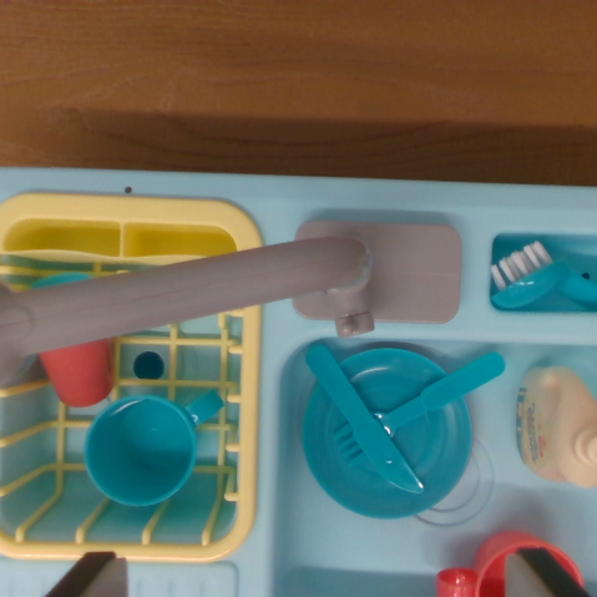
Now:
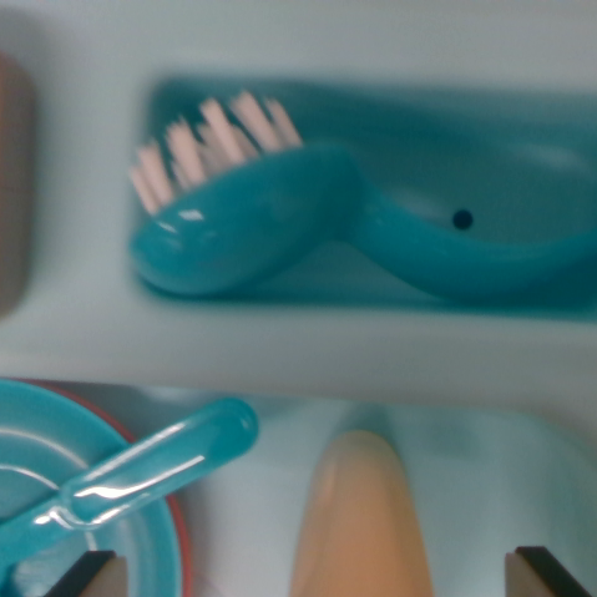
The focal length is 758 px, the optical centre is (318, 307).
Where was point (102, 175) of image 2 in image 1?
[480, 269]
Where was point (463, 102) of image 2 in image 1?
[596, 239]
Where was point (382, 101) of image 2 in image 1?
[567, 239]
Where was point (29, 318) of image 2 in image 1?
[456, 319]
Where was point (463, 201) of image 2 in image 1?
[586, 269]
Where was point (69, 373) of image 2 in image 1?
[467, 337]
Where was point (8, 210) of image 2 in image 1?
[459, 283]
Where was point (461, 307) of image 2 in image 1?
[596, 311]
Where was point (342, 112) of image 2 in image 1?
[550, 242]
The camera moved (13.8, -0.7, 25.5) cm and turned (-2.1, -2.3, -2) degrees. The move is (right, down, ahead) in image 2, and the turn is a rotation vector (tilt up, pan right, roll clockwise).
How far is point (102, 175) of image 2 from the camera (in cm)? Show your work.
In image 1: (480, 269)
Lens distortion: small
With the camera's turn undone = (480, 269) rotated by (2.1, 2.3, 2) degrees = (514, 247)
Shift in x = 514 - 102 = 412 px
Pixels from centre = 514 - 318 = 196 px
Depth = (focal length * move right - pixels from centre * move ahead) / shift = (758 * 13.8 - 196 * 25.5) / 412 = (10460.4 - 4998) / 412 = 5462.4 / 412 = 13.3 cm
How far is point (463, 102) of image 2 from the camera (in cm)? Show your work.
In image 1: (596, 239)
Lens distortion: small
With the camera's turn undone = (596, 239) rotated by (2.1, 2.3, 2) degrees = (635, 220)
Shift in x = 635 - 463 = 172 px
Pixels from centre = 635 - 318 = 317 px
Depth = (focal length * move right - pixels from centre * move ahead) / shift = (758 * 13.8 - 317 * 25.5) / 172 = (10460.4 - 8083.5) / 172 = 2376.9 / 172 = 13.8 cm
